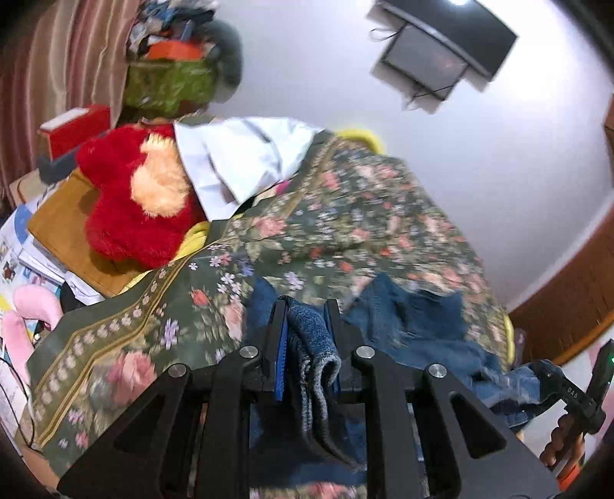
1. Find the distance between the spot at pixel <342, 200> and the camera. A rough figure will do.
47cm
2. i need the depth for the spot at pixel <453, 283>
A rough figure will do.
44cm
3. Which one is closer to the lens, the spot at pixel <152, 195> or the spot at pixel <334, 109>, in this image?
The spot at pixel <152, 195>
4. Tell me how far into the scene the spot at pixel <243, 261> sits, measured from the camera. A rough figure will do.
28cm
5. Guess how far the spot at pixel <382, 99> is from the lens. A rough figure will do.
109cm
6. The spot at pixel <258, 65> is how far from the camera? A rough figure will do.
108cm
